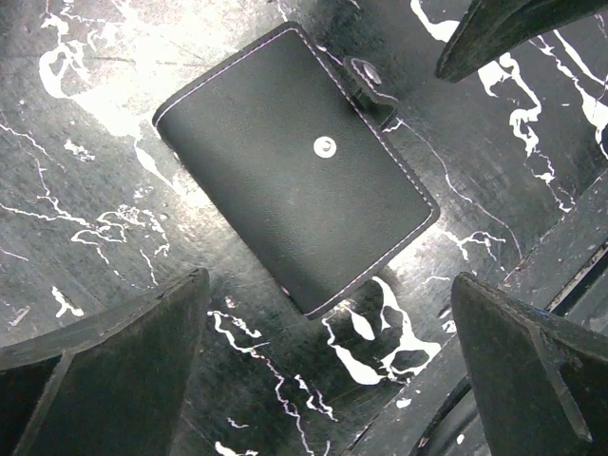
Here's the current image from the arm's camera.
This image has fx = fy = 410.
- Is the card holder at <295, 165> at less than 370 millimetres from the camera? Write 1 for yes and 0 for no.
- 1
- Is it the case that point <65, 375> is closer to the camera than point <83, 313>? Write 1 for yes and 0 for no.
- 1
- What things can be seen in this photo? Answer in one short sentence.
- A black wallet-like item with a strap and light stitching lies on a marbled surface, with dark gripper fingers at the edges.
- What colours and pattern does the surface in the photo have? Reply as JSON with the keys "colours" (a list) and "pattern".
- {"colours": ["black", "white"], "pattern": "marbled"}
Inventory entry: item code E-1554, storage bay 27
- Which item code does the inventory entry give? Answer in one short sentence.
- The item code is E-1554.
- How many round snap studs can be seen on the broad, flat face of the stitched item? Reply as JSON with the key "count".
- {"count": 1}
